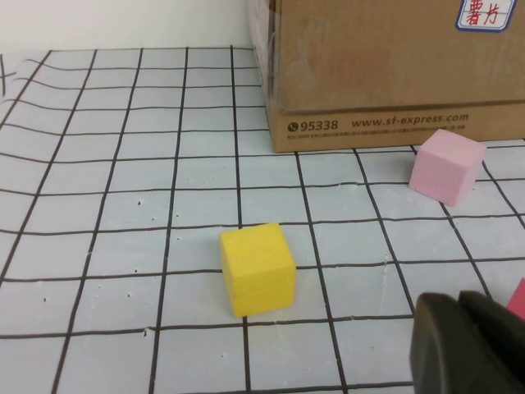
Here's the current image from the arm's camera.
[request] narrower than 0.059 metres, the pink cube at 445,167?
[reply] yes
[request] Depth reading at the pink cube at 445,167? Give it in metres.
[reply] 0.342 metres
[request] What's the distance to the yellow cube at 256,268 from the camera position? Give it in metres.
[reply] 0.258 metres
